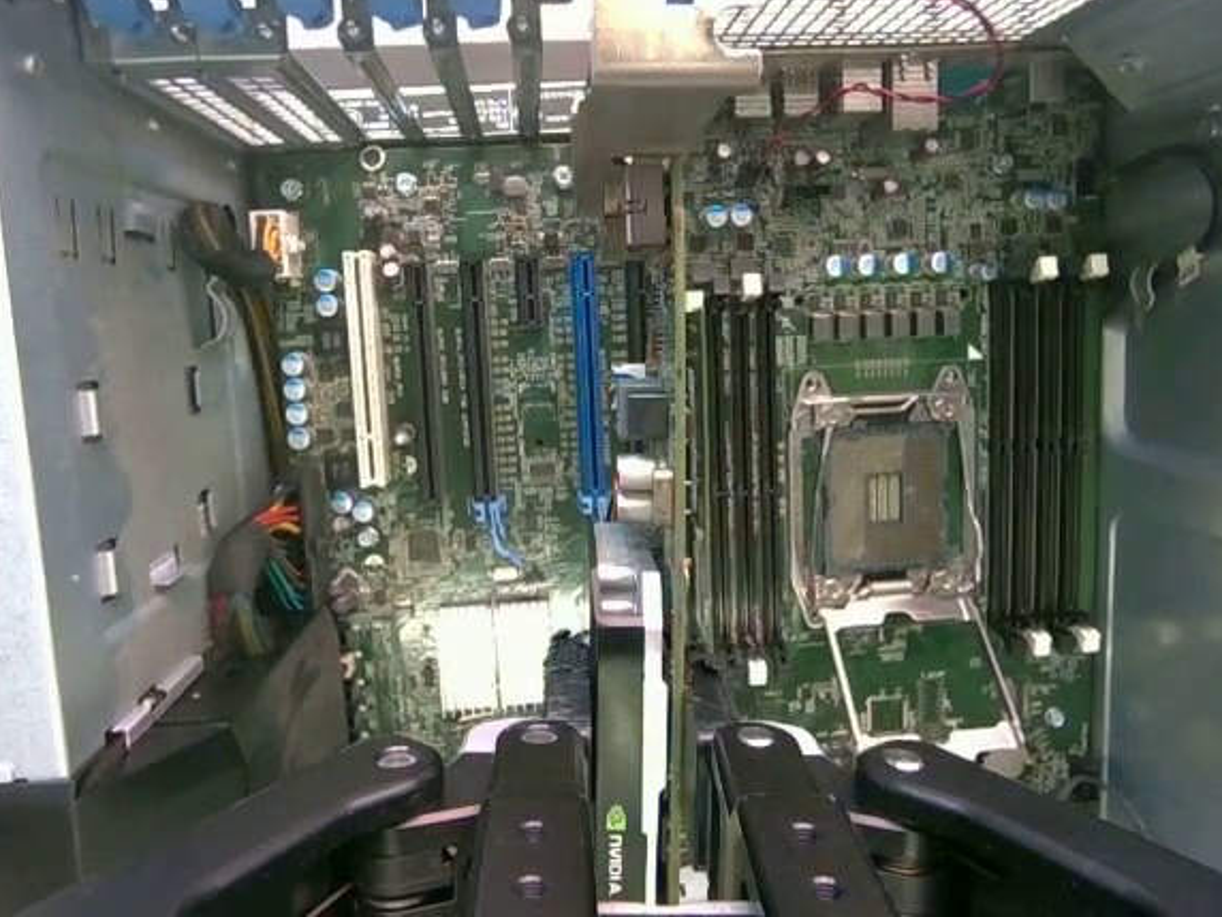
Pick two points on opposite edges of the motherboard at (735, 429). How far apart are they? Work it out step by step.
Physical size: about 31.6 cm
Opposite edges: (289, 429), (1094, 429)
Size in pixels = 1094 - 289 = 805 px
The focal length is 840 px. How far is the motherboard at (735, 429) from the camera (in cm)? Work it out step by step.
Depth = focal length * physical size / size in pixels = 840 * 31.6 / 805 = 33.0 cm
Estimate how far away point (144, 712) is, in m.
0.207
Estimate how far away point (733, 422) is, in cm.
32.6
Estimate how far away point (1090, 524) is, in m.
0.343
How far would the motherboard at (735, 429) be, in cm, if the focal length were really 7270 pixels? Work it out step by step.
Depth = focal length * physical size / size in pixels = 7270 * 31.6 / 805 = 285.4 cm
